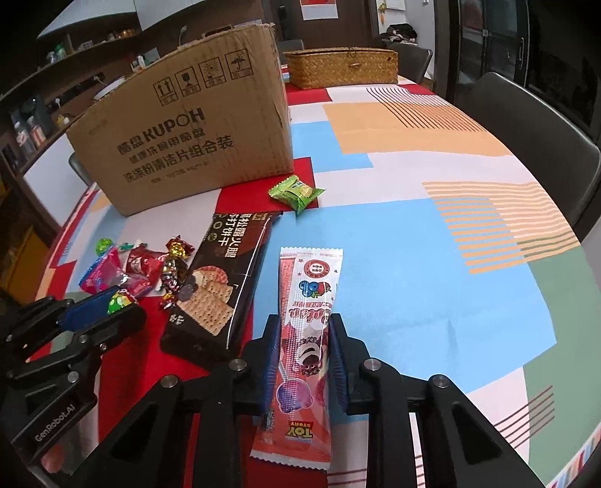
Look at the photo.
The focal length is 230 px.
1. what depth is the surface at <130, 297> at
120 mm
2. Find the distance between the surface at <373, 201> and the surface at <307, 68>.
403 mm
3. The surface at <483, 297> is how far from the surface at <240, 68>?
233 mm
